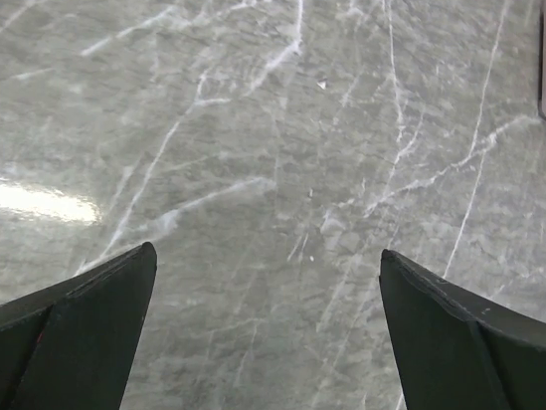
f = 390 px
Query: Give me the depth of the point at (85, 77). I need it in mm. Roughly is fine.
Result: approx. 273mm
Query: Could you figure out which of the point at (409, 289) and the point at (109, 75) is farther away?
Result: the point at (109, 75)
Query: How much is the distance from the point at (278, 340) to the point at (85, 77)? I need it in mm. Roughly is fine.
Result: approx. 240mm
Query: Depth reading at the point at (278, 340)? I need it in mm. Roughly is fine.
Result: approx. 304mm
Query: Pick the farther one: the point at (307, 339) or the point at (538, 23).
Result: the point at (538, 23)
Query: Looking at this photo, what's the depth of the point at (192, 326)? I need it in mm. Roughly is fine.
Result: approx. 279mm
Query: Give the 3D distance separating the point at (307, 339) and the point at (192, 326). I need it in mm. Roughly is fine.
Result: approx. 96mm
